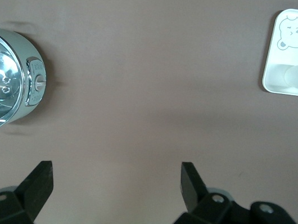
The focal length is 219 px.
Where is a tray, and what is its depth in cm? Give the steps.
Location: (270, 66)
Edges: (284, 9), (284, 94)
Apparent span = 94 - 9 = 85 px
Real span ≈ 22.3 cm
Depth = focal length * real span / apparent span = 219 * 22.3 / 85 = 57.5 cm
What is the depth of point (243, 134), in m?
0.626
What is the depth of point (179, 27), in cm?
58.7
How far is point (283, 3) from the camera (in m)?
0.568
